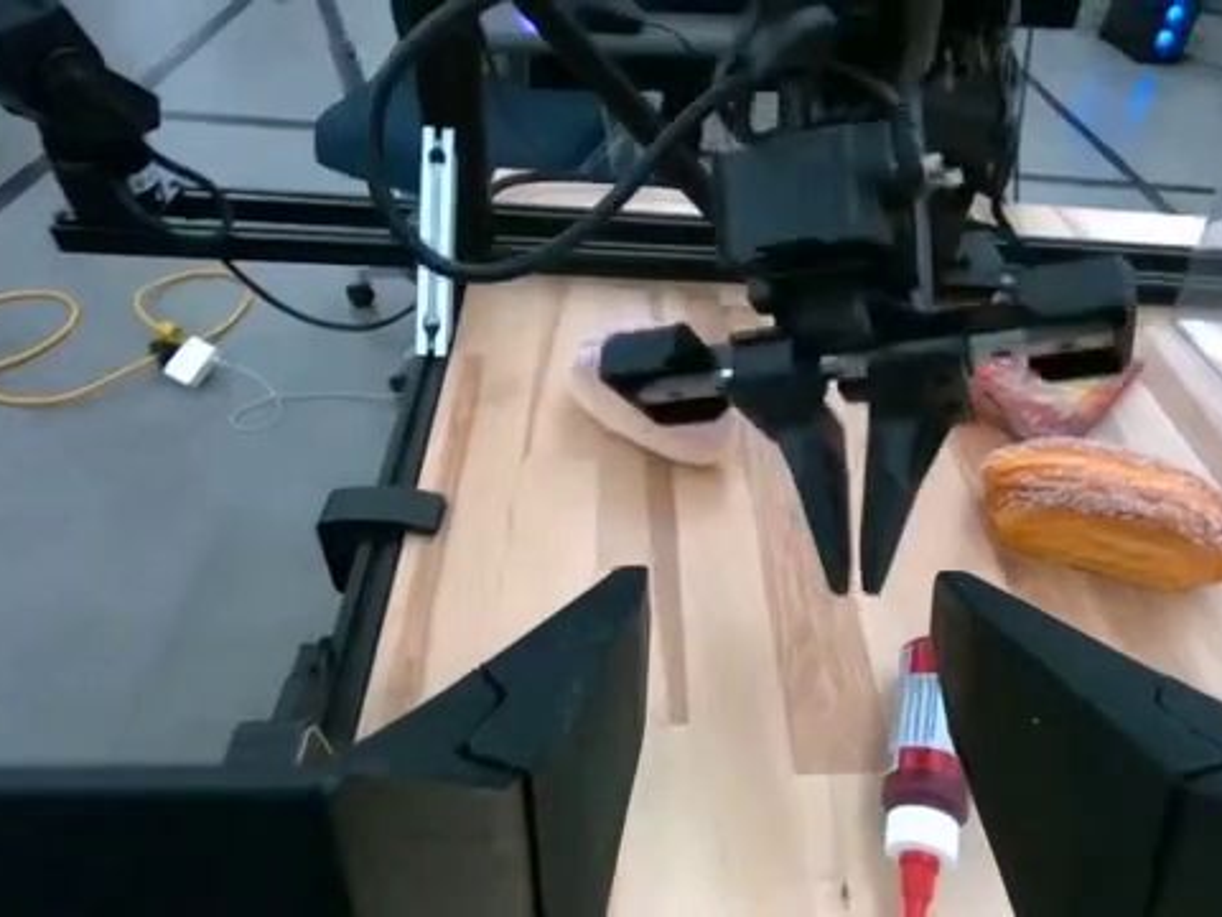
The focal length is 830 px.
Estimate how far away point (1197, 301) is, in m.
0.70
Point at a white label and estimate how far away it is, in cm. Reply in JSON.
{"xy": [920, 709], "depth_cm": 36.4}
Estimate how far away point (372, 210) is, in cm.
63.6
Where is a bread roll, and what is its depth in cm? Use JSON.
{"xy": [1111, 513], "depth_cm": 42.8}
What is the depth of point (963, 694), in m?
0.10
